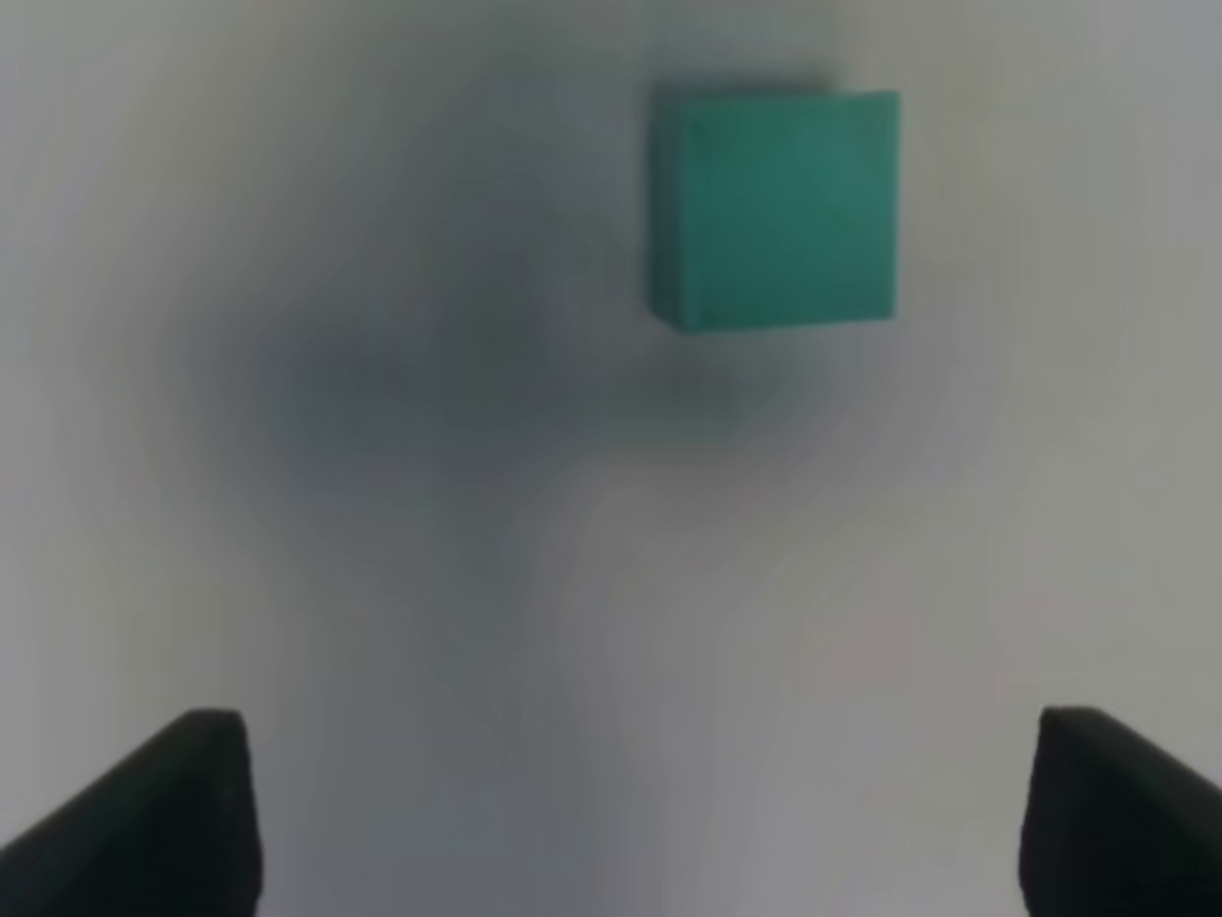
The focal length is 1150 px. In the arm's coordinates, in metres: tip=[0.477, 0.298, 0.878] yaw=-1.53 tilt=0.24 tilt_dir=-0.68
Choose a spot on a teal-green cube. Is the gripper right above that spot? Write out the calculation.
Teal-green cube: at (774, 190)
Going straight down, the gripper lands at: (536, 474)
Error right in the image ≈ 0.039 m
Error up in the image ≈ 0.058 m
Image right, in the arm's axes = (cos(yaw), sin(yaw)) = (cos(-1.53), sin(-1.53)) = (0.041, -0.999)
Image up, in the arm's axes = (-sin(yaw), cos(yaw)) = (0.999, 0.041)
Move = error right · image right + error up · image up = 0.039 · (0.041, -0.999) + 0.058 · (0.999, 0.041) = (0.060, -0.037) m
Target = tip + move = (0.477, 0.298) + (0.060, -0.037) = (0.537, 0.261) m
Distance to move = √(0.060² + (-0.037)²) = 0.070 m
Lined up (within 0.02 m)? 0.070 ≥ 0.02, so no
